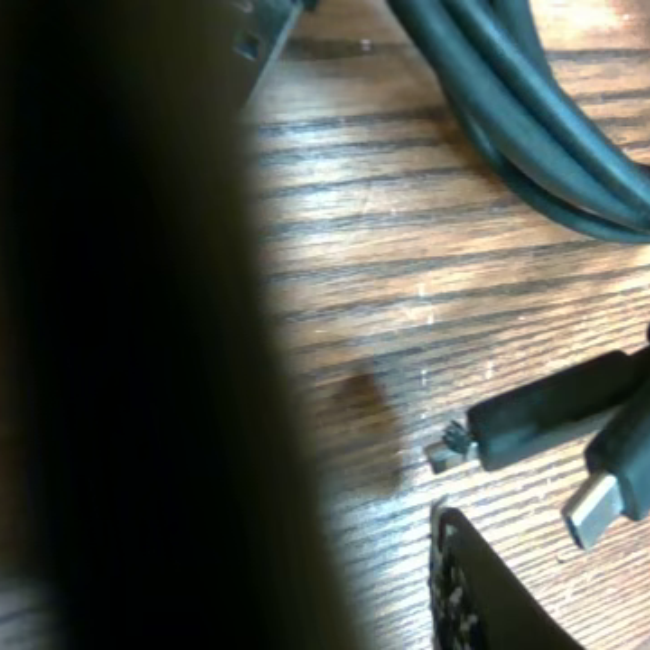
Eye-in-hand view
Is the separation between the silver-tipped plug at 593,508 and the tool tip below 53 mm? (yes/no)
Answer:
yes
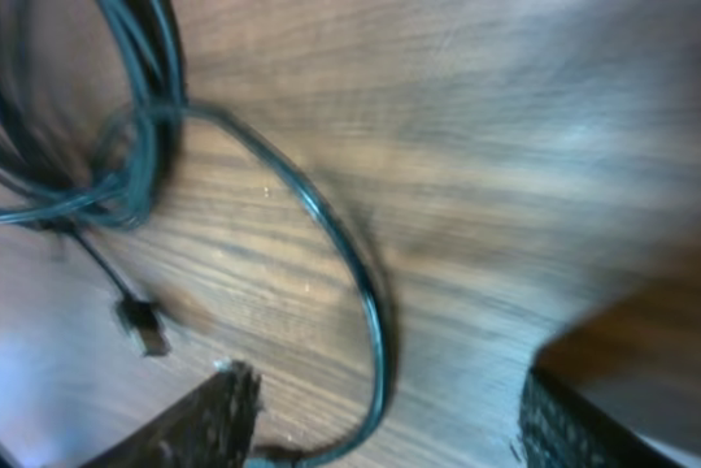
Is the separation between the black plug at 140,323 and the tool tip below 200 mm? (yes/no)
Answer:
yes
